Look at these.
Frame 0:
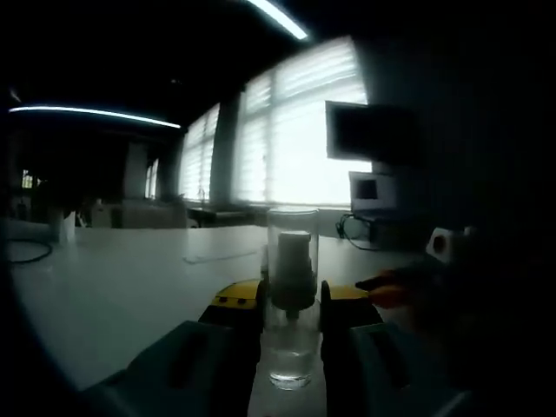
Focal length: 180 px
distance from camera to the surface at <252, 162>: 218.5 centimetres
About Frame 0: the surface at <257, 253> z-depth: 62.5 centimetres
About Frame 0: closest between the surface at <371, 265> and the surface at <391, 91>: The surface at <371, 265>
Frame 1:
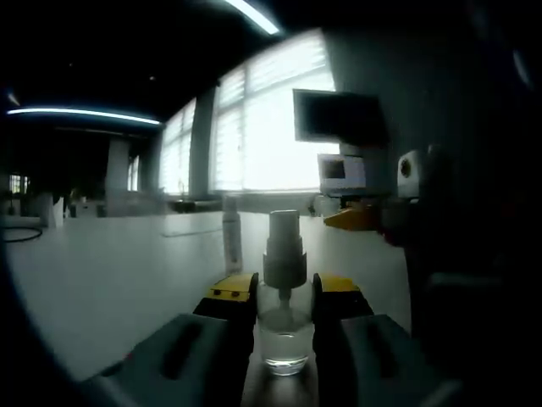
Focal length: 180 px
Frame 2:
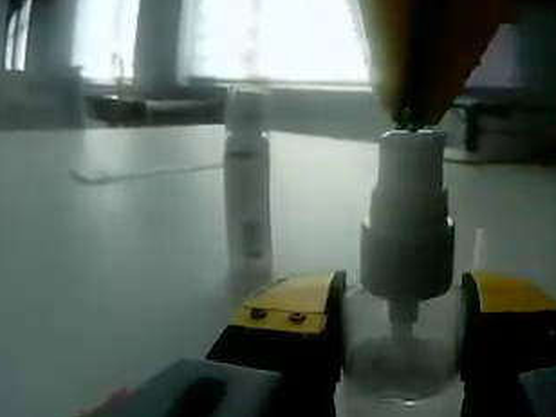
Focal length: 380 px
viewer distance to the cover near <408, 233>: 8.1 centimetres
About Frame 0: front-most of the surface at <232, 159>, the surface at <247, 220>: The surface at <247, 220>
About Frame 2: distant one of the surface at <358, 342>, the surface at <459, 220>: The surface at <459, 220>
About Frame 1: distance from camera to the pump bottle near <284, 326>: 8.0 centimetres
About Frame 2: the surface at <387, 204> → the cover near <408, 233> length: 0.8 centimetres
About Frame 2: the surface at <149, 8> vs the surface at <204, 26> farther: The surface at <149, 8>
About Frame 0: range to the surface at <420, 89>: 89.6 centimetres
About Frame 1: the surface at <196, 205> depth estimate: 170.6 centimetres
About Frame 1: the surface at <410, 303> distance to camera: 12.4 centimetres
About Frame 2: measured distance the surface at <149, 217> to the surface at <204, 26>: 203.3 centimetres
